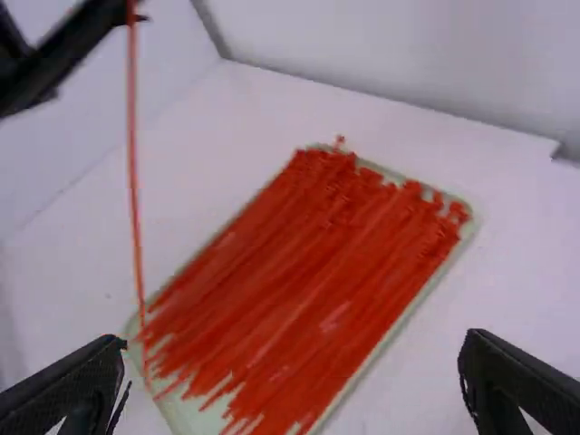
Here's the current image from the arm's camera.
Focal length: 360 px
### does the spot at column 505, row 399 sit further than 6 centimeters away from the lens
Yes or no?
Yes.

### Estimate the camera's range to the spot at column 360, row 312. Give it in cm.
It's roughly 35.0 centimeters from the lens.

### depth from camera for the spot at column 195, row 372
Give it in cm.
That's 37.8 centimeters.

### Camera distance of the spot at column 421, row 248? Give it in cm.
It's roughly 36.1 centimeters from the lens.

